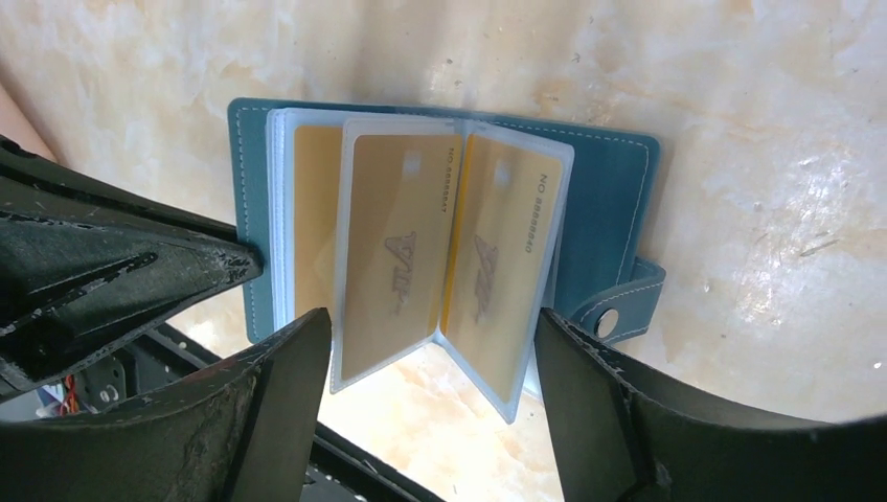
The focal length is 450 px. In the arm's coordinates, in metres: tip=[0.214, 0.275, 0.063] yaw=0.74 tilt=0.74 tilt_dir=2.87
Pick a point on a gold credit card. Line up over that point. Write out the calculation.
Gold credit card: pixel (397, 241)
Where the gripper would land: (461, 293)
Offset right in the picture: about -0.016 m
Offset up in the picture: about 0.023 m
Picture right, in the arm's axes = (cos(yaw), sin(yaw)) = (cos(0.74), sin(0.74)) = (0.738, 0.674)
Picture up, in the arm's axes = (-sin(yaw), cos(yaw)) = (-0.674, 0.738)
Move = offset right * picture right + offset up * picture up = -0.016 * (0.738, 0.674) + 0.023 * (-0.674, 0.738) = (-0.027, 0.006) m
New position = tip + move = (0.214, 0.275) + (-0.027, 0.006) = (0.187, 0.281) m
Distance to move = sqrt((-0.027)^2 + 0.006^2) = 0.028 m
Lined up before the move (within 0.02 m)? 0.028 >= 0.02, so no
